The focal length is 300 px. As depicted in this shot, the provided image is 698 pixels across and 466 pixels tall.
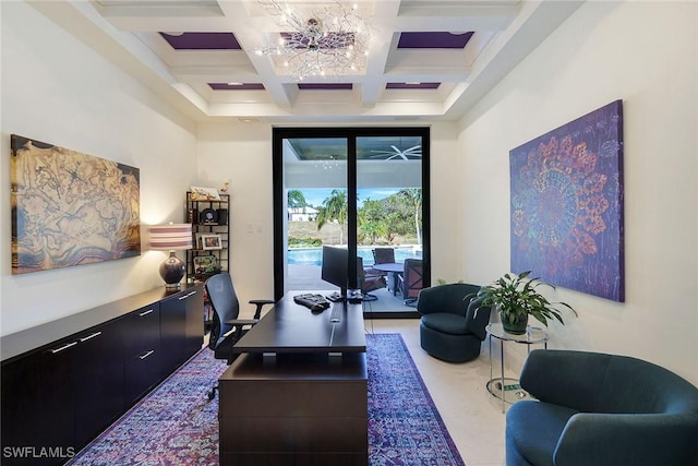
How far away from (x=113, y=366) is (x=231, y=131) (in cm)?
337

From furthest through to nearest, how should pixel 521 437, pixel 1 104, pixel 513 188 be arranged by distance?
pixel 513 188
pixel 1 104
pixel 521 437

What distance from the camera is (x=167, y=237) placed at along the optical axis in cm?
312

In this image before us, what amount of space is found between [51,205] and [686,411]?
3.74 m

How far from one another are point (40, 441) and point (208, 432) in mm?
897

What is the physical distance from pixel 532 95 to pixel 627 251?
1589 mm

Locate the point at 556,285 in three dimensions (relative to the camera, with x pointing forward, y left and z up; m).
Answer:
(2.36, -1.64, -0.41)

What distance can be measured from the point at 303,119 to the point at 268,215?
1.49 metres

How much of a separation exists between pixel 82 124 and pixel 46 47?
538mm

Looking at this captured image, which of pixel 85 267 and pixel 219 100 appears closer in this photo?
pixel 85 267

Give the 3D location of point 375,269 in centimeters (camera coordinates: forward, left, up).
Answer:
(475, -42, -57)

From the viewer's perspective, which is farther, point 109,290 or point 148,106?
point 148,106

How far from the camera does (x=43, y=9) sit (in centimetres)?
209

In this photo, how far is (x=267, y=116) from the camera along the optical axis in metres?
4.13

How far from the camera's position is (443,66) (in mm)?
3211

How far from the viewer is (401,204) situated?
4754mm

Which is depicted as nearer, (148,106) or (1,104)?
(1,104)

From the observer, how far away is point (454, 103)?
3.82 metres

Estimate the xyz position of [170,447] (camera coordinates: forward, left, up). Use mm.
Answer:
(1990, 1187, -1431)

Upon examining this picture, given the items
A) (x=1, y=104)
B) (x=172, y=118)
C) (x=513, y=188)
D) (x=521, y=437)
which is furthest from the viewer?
(x=172, y=118)

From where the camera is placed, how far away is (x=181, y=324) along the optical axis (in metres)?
3.10

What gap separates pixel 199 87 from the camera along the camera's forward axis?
380 cm

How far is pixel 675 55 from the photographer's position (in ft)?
4.96
